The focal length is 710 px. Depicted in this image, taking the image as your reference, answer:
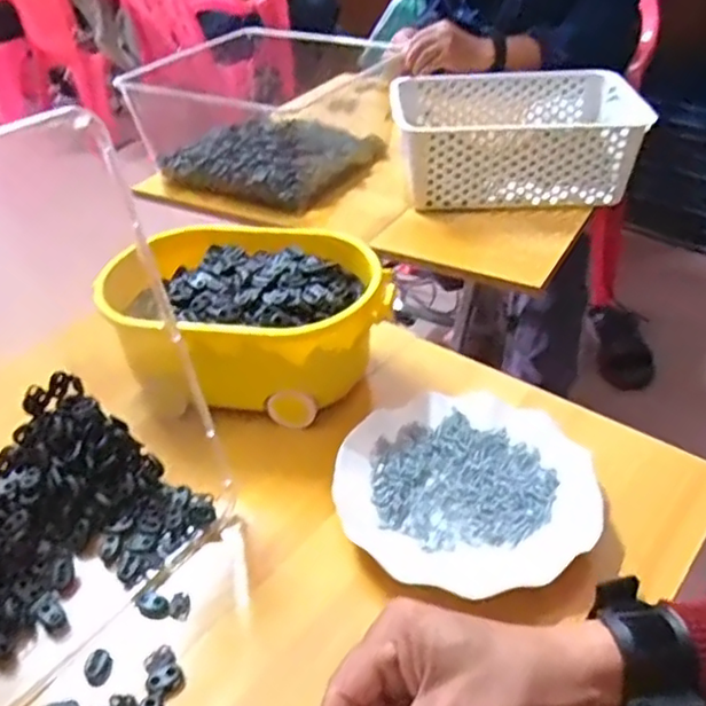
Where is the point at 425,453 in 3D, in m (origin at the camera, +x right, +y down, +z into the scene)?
(0.057, 0.078, 0.550)

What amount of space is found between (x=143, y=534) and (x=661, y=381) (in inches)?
51.83

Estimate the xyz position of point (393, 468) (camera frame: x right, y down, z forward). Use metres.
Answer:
(0.031, 0.087, 0.537)

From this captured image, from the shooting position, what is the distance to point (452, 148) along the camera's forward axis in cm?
85.7

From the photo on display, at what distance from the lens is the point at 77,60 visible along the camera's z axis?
245.0 cm

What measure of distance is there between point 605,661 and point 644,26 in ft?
4.84

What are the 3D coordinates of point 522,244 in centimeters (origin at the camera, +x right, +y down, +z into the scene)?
(20.3, -13.0, 84.9)

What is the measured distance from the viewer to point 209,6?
205.7 centimetres

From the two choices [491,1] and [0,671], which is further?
[491,1]

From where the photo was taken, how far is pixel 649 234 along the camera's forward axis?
6.124 feet

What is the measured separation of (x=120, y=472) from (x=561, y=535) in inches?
12.68

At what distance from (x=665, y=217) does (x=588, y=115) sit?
0.96 meters

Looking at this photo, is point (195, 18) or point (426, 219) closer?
point (426, 219)

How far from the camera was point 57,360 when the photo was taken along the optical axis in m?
0.66

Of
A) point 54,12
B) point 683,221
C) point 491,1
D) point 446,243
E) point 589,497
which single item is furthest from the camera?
point 54,12

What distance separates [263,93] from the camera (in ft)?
8.37

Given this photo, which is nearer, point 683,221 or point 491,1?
point 491,1

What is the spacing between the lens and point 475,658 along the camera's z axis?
1.025ft

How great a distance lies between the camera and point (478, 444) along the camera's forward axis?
559 millimetres

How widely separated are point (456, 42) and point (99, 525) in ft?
3.54

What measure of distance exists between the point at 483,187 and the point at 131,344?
501mm

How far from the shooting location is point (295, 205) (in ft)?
3.14

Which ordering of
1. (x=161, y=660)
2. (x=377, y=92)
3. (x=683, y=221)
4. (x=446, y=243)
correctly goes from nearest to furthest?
(x=161, y=660) < (x=446, y=243) < (x=377, y=92) < (x=683, y=221)
